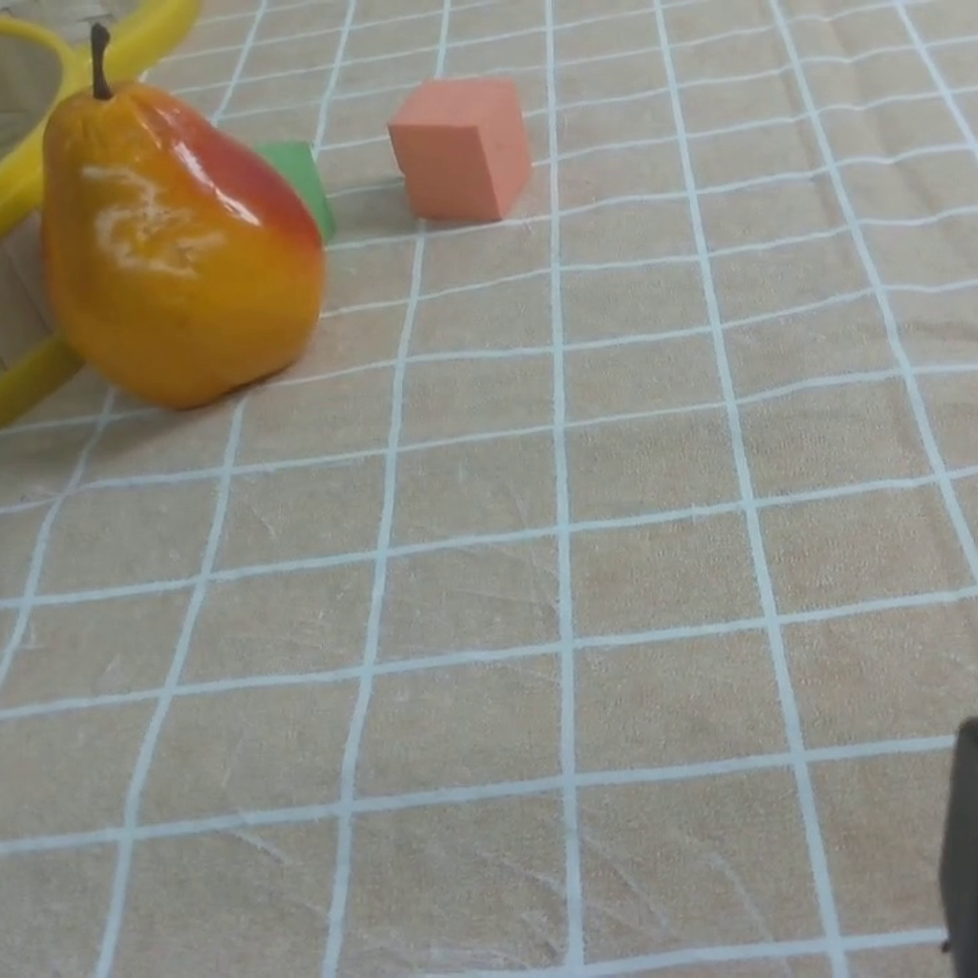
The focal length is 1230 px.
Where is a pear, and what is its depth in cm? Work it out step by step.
Pixel: (175, 258)
Edge pixels: (71, 344), (238, 141)
Apparent size = √((238 − 71)² + (344 − 141)²) = 263 px
Physical size ≈ 7.8 cm
Depth = focal length × physical size / apparent size = 1230 × 7.8 / 263 = 36.5 cm
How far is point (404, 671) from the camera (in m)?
0.295
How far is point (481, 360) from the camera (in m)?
0.383
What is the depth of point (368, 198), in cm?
47.5
